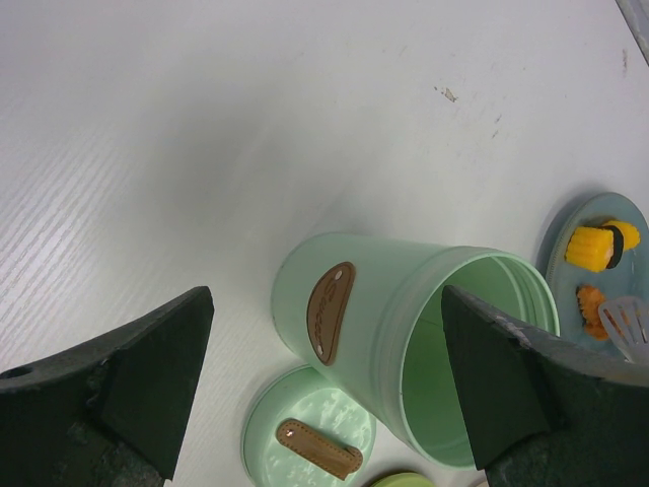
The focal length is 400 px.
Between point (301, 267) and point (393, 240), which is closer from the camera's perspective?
point (393, 240)

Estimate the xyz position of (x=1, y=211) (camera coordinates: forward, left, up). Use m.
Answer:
(0.216, 0.182, 0.017)

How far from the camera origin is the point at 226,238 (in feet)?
0.900

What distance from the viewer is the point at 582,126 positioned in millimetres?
447

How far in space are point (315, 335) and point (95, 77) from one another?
200 mm

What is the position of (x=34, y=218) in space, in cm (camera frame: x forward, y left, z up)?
(22.3, 16.9, 1.4)

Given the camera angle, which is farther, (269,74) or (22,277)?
(269,74)

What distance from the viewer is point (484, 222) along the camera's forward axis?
0.387 metres

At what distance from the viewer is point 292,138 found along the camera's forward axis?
291 mm

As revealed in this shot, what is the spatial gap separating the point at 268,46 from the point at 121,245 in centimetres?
16.8

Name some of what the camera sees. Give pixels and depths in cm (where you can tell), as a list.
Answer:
- black band [616, 247]
- canister [375, 324]: 17.9 cm

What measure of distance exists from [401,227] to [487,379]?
243mm

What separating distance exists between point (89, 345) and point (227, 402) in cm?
21.3

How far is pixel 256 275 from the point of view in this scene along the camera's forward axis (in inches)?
11.27

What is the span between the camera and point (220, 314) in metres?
0.276

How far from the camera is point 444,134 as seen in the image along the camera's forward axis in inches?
14.02

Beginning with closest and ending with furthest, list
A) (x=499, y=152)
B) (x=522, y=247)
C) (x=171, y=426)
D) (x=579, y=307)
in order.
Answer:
(x=171, y=426), (x=499, y=152), (x=522, y=247), (x=579, y=307)

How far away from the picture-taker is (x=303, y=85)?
29.2 centimetres
